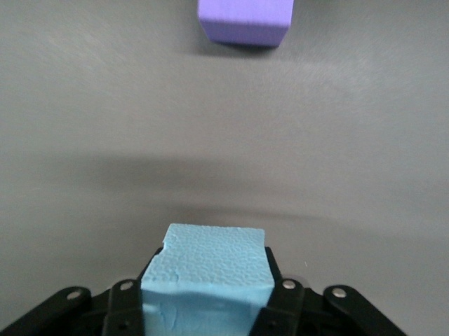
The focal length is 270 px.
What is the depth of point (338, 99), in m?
0.24
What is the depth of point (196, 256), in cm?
12.6
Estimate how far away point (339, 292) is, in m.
0.11
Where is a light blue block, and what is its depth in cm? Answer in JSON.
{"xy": [208, 283], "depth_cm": 10.6}
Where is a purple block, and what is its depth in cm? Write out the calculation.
Location: (256, 22)
Opposite edges: (200, 23), (290, 23)
Size in the image = 290 - 200 = 90 px
Actual size: about 6.4 cm
Depth = focal length * actual size / size in the image = 270 * 6.4 / 90 = 19.2 cm
